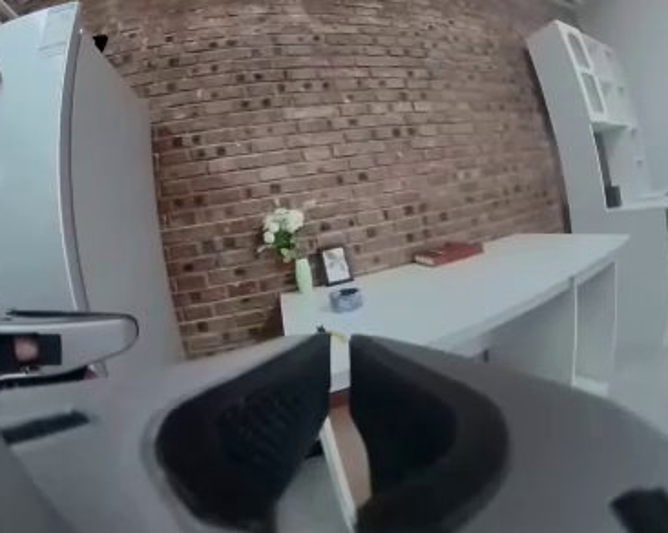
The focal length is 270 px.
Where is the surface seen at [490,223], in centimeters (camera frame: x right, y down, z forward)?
(79.2, -19.2, 127.1)

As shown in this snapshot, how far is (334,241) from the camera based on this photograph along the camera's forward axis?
1.081 metres

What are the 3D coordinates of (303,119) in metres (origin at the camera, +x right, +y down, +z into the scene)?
(-0.124, -0.572, 0.977)

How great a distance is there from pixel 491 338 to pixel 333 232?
86.2 centimetres

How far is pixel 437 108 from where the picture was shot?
111.2 centimetres

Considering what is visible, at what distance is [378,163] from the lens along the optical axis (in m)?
1.079

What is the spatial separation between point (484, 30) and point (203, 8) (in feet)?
5.149

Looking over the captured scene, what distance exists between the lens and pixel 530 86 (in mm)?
1259

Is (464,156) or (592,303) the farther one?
(464,156)

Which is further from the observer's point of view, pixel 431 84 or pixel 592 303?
pixel 431 84

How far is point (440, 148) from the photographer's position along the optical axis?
1.144 m

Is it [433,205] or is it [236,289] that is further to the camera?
[433,205]

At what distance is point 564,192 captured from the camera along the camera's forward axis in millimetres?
1424

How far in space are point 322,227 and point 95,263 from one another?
2.462ft

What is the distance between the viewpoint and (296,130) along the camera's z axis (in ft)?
3.208

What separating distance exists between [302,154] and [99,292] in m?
0.803

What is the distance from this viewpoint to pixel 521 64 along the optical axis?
1.223 m

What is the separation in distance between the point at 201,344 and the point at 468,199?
131.5cm

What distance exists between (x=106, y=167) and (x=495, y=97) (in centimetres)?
174.5

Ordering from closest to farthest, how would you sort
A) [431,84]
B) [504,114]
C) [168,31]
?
[168,31] → [431,84] → [504,114]

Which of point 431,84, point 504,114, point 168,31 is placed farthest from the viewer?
point 504,114

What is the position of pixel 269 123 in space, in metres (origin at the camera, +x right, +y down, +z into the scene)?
(-0.256, -0.540, 0.947)

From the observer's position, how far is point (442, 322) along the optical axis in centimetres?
58.3
